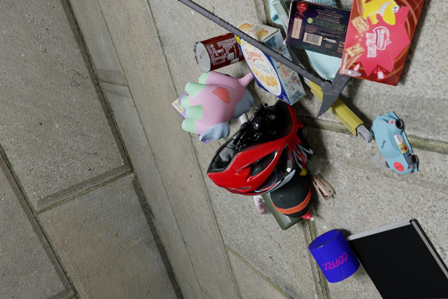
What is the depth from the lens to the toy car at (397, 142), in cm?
62.1
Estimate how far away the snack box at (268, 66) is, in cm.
75.0
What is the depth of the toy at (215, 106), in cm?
86.9
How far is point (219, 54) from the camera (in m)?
0.816
